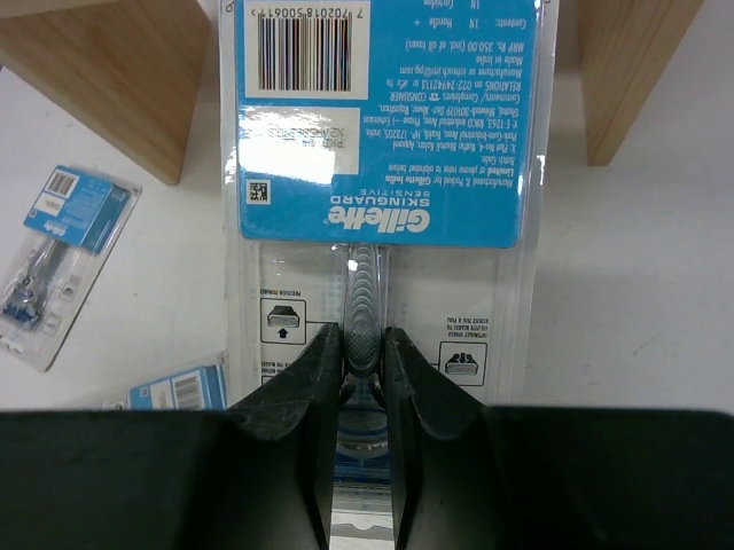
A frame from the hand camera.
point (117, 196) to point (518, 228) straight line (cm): 42.8
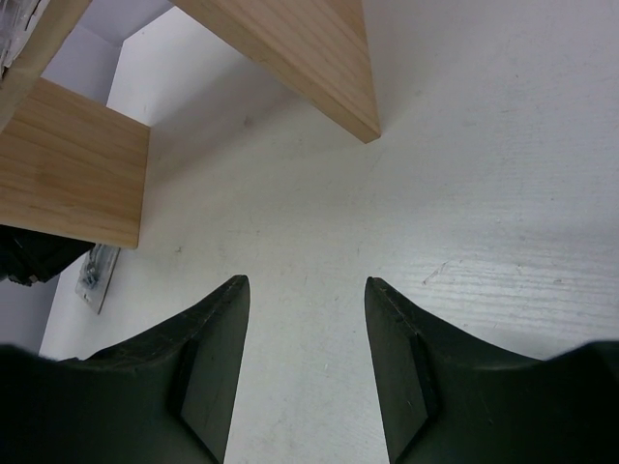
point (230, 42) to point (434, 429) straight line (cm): 20.4
